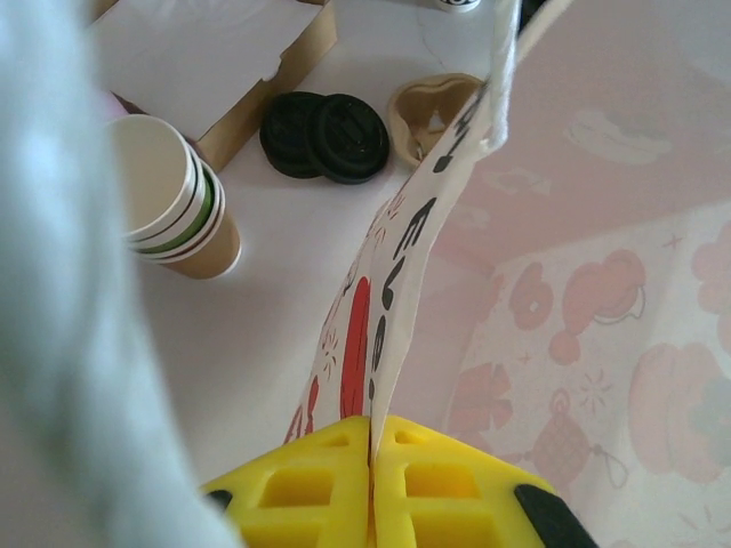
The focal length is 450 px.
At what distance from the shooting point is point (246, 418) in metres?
0.383

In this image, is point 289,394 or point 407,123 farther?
point 407,123

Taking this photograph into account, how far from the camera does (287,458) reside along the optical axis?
0.073 meters

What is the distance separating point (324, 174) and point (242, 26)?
202 millimetres

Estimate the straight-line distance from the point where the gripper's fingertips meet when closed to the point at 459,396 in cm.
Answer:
26.0

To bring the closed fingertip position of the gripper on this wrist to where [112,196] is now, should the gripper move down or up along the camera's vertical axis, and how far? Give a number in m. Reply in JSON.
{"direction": "up", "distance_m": 0.084}

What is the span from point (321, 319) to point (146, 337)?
16.0 cm

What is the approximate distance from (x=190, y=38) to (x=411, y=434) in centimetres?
52.1

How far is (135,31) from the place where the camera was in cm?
47.7

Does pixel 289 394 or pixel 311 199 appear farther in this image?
pixel 311 199

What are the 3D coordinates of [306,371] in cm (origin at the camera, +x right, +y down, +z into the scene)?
(-5.2, 8.6, 39.4)

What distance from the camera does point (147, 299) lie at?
418 millimetres

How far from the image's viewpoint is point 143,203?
284 mm

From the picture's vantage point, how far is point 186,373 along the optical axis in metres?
0.396

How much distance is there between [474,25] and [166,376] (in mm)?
492

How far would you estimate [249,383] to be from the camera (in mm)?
392

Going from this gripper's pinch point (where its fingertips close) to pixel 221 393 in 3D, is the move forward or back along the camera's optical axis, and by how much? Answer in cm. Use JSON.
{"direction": "forward", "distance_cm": 29.6}

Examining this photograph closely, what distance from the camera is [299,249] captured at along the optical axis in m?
0.430

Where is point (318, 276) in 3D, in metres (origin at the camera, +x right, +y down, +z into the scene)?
(-0.045, 0.003, 0.420)

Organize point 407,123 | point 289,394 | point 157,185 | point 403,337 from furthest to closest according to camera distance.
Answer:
point 407,123 → point 289,394 → point 157,185 → point 403,337

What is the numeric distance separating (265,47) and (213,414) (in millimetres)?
368

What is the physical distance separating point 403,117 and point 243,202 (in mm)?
179

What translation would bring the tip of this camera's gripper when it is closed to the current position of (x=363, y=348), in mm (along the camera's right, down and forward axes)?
(-2, -17, 11)

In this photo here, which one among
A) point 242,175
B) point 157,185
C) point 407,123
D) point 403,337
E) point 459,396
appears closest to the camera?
point 403,337

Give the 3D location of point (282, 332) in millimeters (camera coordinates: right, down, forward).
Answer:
(-75, 53, 405)

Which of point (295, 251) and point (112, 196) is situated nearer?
point (112, 196)

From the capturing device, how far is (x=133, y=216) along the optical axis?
28.1cm
